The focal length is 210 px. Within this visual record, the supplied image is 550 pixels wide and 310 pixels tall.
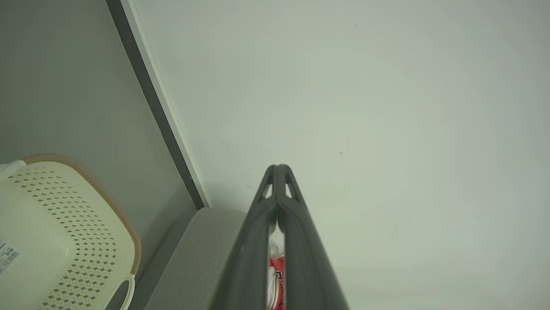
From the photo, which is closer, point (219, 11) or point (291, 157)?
point (219, 11)

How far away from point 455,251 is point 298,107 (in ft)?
2.760

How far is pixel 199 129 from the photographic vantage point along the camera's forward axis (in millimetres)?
663

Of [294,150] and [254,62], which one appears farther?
[294,150]

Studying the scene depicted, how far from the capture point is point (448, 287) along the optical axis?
88.3cm

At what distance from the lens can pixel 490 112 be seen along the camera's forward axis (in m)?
0.498

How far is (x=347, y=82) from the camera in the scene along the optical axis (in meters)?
0.558

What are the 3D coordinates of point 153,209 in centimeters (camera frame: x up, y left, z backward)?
(-15.0, 40.4, -66.4)

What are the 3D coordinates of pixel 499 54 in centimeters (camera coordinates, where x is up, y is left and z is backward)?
(27.4, -55.4, -47.7)

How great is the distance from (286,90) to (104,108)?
1.558ft

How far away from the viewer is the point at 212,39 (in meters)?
0.518

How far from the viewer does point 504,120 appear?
506mm

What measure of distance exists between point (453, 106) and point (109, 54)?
0.909 metres

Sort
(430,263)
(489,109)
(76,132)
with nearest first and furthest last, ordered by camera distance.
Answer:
(76,132) → (489,109) → (430,263)

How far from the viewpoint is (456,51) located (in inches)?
19.19

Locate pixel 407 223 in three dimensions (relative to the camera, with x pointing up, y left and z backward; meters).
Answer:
(-0.218, -0.479, -0.750)

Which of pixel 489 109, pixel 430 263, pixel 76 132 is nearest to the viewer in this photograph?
pixel 76 132

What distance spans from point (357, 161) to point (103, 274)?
0.728m

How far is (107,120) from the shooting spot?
20.17 inches

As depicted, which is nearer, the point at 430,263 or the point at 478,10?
the point at 478,10

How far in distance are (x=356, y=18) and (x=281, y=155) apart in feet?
1.385

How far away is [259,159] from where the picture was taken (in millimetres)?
713

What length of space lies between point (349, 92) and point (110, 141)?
65.3cm
